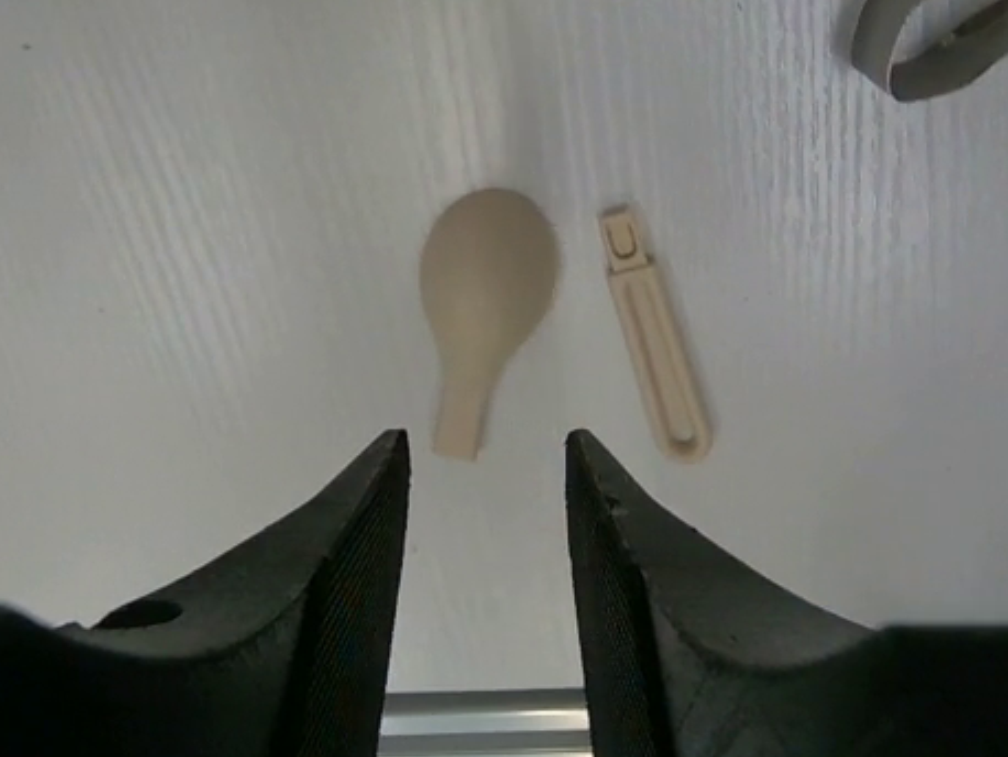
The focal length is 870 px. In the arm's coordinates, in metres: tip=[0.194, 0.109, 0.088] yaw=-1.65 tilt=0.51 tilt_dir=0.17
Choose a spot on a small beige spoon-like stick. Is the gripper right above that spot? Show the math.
Small beige spoon-like stick: pixel (489, 265)
Spot straight below the gripper: (525, 289)
Offset right in the image ≈ -0.010 m
Offset up in the image ≈ 0.006 m
Image right, in the arm's axes = (cos(yaw), sin(yaw)) = (cos(-1.65), sin(-1.65)) = (-0.079, -0.997)
Image up, in the arm's axes = (-sin(yaw), cos(yaw)) = (0.997, -0.079)
Move = offset right * image right + offset up * image up = -0.010 * (-0.079, -0.997) + 0.006 * (0.997, -0.079) = (0.007, 0.009) m
New position = tip + move = (0.194, 0.109) + (0.007, 0.009) = (0.201, 0.118) m
Length of the move = sqrt(0.007^2 + 0.009^2) = 0.011 m
Lined up (within 0.02 m)? 0.011 < 0.02, so yes
